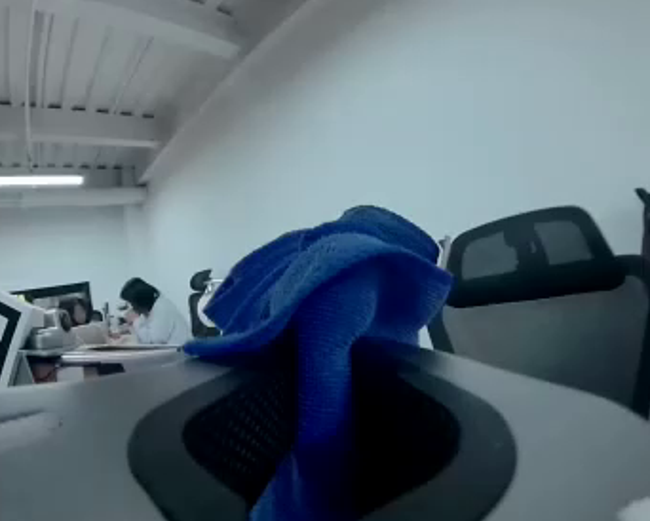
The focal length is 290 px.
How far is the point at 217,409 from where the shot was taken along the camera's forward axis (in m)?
0.069

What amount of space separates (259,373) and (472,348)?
62.3 centimetres

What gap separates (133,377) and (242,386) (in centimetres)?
3.1

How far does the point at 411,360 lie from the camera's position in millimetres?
88

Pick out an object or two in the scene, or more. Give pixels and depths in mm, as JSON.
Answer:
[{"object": "cloth", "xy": [325, 331], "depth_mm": 101}, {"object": "chair", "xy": [544, 289], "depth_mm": 450}]

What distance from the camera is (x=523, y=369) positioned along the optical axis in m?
0.502

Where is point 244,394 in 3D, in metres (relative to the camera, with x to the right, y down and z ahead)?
(-0.022, 0.038, 0.078)

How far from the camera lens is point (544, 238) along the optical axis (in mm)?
429

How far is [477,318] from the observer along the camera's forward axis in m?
0.567

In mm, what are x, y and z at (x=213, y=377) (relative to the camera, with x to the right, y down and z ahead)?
(-31, 34, 79)

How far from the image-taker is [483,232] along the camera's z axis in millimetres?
512

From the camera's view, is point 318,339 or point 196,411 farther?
point 318,339

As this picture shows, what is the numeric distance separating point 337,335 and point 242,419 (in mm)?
41

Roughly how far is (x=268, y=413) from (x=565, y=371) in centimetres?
60.0

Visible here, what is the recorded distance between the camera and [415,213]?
1.153 m

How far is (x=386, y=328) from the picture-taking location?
0.113 m

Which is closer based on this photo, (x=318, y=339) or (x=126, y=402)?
(x=126, y=402)
